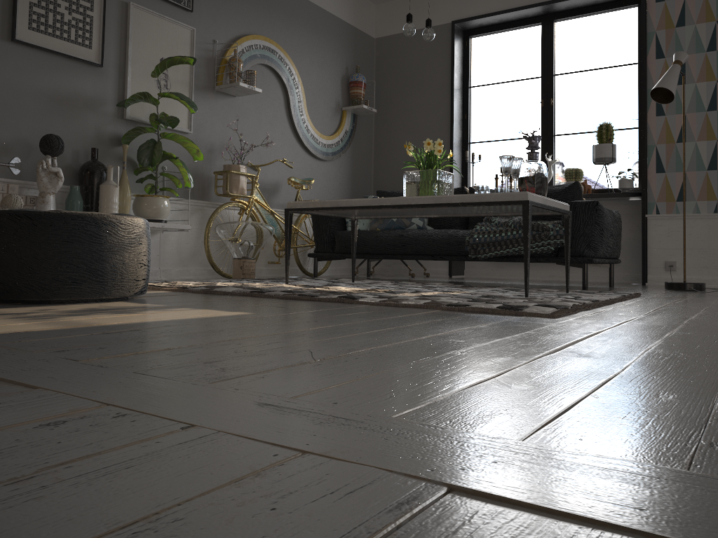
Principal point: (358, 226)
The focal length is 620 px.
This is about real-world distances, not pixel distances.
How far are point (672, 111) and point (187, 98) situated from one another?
12.9 ft

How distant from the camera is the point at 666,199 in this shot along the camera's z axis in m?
5.20

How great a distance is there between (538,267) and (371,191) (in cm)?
194

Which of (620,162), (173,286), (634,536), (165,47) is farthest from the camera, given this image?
(620,162)

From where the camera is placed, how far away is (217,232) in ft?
14.6

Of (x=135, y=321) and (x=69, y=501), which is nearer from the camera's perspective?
(x=69, y=501)

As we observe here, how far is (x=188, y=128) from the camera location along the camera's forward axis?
15.2ft

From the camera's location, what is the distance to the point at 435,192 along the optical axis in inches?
134

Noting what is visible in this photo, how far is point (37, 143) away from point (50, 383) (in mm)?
3236

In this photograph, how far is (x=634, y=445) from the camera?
652 millimetres

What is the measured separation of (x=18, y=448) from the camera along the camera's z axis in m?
0.61

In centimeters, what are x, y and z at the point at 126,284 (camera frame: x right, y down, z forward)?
(-91, 22, 242)

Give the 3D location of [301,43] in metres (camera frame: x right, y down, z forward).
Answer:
(-0.54, -1.71, 5.80)

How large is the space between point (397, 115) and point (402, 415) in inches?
240

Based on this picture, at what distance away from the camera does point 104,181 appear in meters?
3.85

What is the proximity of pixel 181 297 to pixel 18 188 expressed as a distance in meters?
1.47

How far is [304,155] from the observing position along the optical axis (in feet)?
19.1

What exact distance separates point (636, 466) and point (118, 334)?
47.8 inches

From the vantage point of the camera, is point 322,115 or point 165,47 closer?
point 165,47

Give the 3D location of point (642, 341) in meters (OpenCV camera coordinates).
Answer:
(0.70, 0.28, 1.53)

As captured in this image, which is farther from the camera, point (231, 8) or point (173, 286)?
point (231, 8)

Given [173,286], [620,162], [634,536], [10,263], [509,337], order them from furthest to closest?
[620,162]
[173,286]
[10,263]
[509,337]
[634,536]

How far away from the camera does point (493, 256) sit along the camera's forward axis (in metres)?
4.15
